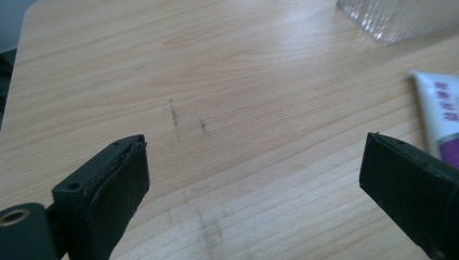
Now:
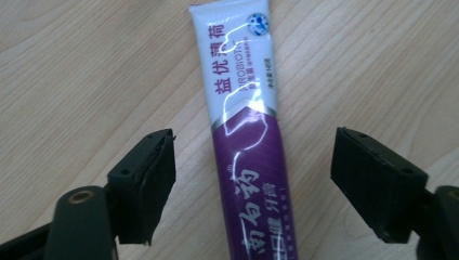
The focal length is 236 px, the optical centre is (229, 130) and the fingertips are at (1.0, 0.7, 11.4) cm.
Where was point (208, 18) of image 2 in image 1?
[432, 78]
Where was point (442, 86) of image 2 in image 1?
out of view
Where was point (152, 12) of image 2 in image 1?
[372, 66]
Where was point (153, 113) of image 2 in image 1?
[363, 123]
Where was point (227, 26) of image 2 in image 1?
[450, 85]
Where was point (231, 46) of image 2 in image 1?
[453, 97]
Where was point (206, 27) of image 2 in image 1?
[431, 82]
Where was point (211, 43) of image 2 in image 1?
[438, 91]
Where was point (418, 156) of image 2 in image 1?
out of view
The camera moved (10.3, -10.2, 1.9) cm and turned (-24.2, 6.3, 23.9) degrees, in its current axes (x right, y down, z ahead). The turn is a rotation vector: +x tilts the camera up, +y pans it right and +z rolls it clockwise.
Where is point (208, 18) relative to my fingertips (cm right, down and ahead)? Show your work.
In image 1: (432, 78)
Lens distortion: small
Corrected for the turn = (432, 78) rotated by (24.2, -6.3, -23.9) degrees = (375, -130)
Parallax in x = 375 - 208 = 167 px
Pixels from centre = 375 - 229 = 146 px
Depth = (focal length * move right - pixels from centre * move ahead) / parallax = (236 * 10.3 - 146 * 1.9) / 167 = (2430.8 - 277.4) / 167 = 2153.4 / 167 = 12.9 cm
Right of the camera = (x - centre x) * depth / focal length = (208 - 229) * 12.9 / 236 = -1.1 cm
Down from the camera = (y - centre y) * depth / focal length = (18 - 130) * 12.9 / 236 = -6.1 cm
Offset = (right, down, depth) - fingertips = (-1.1, -6.1, 12.9) - (1.0, 0.7, 11.4) = (-2.1, -6.8, 1.5) cm
Would closing now pinch that exact spot? no
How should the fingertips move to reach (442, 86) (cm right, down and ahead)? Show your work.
In image 1: out of view, so can't triangulate
Depth by eye ~ 12.0 cm
Right of the camera = (x - centre x) * depth / focal length = (442 - 229) * 12.0 / 236 = 10.8 cm
Down from the camera = (y - centre y) * depth / focal length = (86 - 130) * 12.0 / 236 = -2.2 cm
Offset = (right, down, depth) - fingertips = (10.8, -2.2, 12.0) - (1.0, 0.7, 11.4) = (9.8, -2.9, 0.6) cm
Would closing now pinch that exact spot? no
